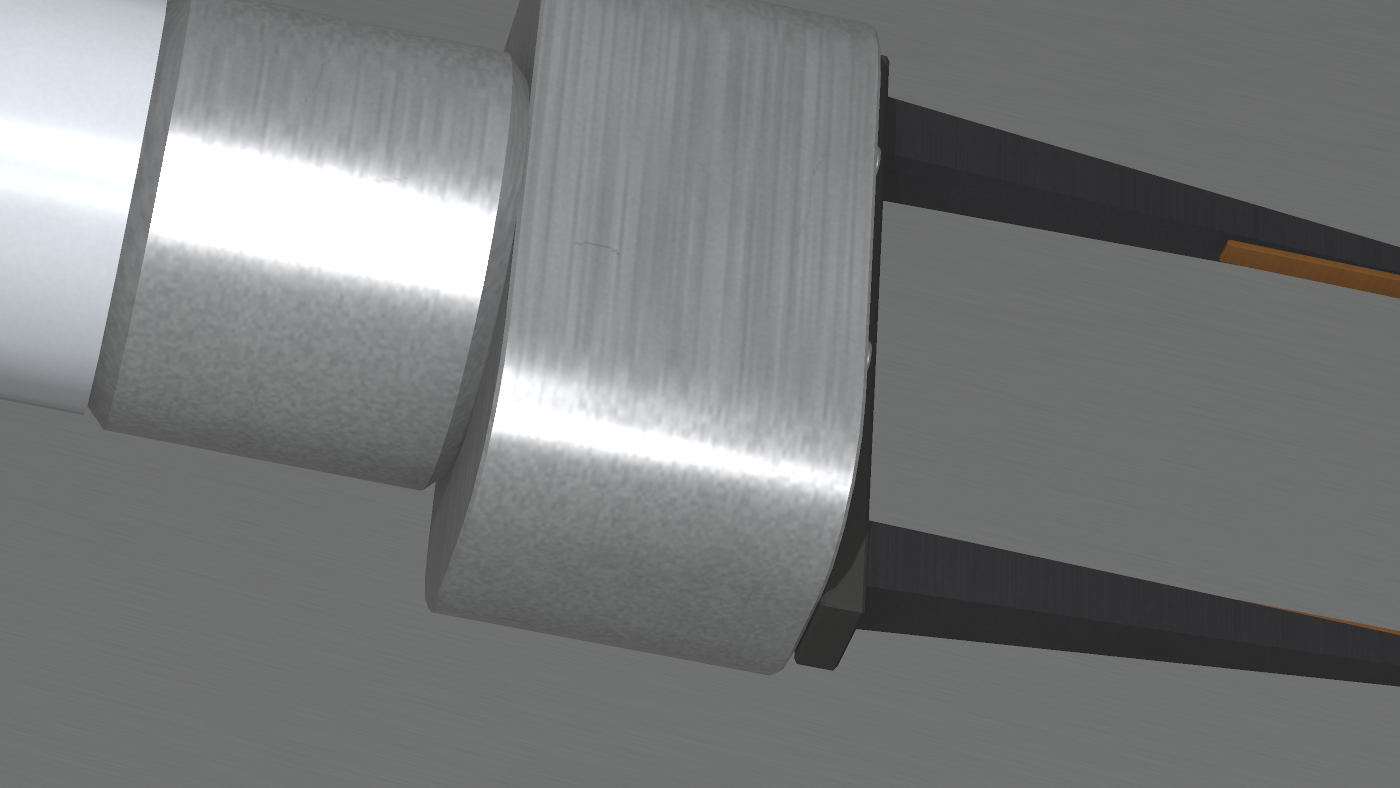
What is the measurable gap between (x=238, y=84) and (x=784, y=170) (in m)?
0.075

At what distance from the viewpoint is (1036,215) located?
626mm

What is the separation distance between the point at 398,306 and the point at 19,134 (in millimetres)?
53

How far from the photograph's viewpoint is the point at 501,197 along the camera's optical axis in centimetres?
56.5

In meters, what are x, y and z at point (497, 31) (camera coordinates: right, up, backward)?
(-0.104, 0.186, -2.215)

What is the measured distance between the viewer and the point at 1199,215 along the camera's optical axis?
627mm

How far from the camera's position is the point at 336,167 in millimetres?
561

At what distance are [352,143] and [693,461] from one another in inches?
2.40

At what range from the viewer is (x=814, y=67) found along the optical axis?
23.41 inches

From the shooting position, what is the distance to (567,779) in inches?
74.05

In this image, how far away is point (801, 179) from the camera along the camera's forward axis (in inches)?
22.92

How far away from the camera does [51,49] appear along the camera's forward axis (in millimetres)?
561

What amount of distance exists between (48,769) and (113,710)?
0.042 meters

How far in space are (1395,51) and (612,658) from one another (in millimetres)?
578

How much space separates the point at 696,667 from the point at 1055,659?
0.161 m

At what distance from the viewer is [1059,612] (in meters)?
0.579

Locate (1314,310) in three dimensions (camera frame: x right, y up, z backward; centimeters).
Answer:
(29.8, 4.0, -209.6)

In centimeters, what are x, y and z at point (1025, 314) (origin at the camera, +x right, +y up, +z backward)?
(15.7, 3.8, -208.7)
